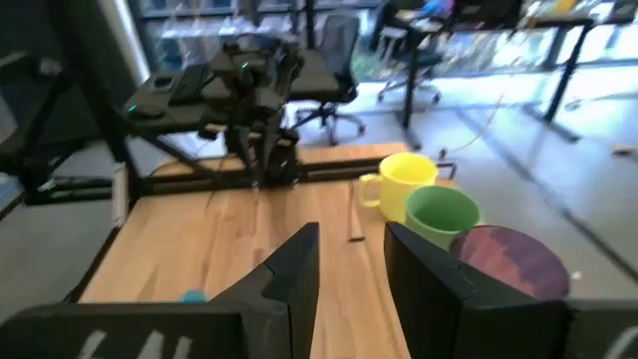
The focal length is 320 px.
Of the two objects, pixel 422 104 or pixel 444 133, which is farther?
pixel 422 104

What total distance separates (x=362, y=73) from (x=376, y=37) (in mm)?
411

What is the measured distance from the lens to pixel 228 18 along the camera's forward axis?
10.718 ft

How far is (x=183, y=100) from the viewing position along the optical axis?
118.6cm

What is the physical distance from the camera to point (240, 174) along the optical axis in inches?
35.02

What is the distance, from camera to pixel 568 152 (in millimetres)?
2672

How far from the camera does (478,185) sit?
7.584ft

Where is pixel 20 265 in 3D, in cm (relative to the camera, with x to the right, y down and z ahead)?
(-163.4, 45.9, 170.9)

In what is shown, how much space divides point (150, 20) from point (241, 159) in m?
3.424

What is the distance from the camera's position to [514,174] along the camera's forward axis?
2.431 m

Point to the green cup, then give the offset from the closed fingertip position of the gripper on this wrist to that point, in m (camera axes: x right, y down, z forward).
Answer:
[444, 216], offset (0.144, 0.030, 0.312)

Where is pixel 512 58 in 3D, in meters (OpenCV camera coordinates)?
(2.132, -1.387, 3.649)

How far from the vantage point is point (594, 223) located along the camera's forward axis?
1957mm

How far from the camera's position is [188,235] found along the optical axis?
2.378 feet

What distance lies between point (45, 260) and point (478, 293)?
91.31 inches

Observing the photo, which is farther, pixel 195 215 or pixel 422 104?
pixel 422 104

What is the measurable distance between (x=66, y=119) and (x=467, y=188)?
3167 millimetres

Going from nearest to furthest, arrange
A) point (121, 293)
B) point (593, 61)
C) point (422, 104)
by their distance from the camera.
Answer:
point (121, 293), point (422, 104), point (593, 61)

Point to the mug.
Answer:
[407, 183]

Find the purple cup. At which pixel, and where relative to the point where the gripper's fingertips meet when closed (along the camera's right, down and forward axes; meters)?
(510, 261), offset (0.156, 0.055, 0.179)
